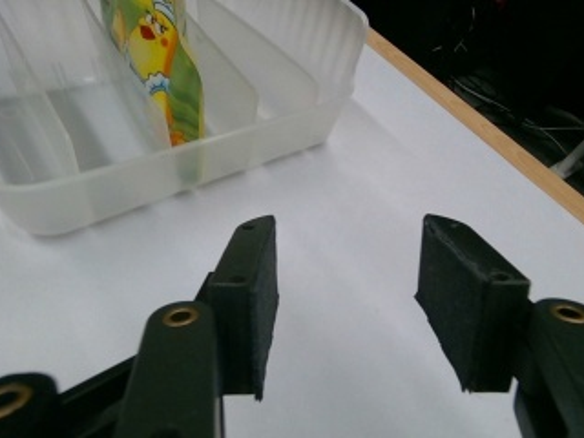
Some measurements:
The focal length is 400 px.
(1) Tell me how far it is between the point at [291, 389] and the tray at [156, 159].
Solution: About 136 mm.
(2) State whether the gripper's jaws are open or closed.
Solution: Open
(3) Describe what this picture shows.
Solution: A black two-jaw gripper is held over a white surface, near a translucent divided tray holding a colourful packet with a yellow cartoon bird on it.
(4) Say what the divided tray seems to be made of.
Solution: Translucent plastic
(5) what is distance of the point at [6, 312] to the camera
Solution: About 194 mm.
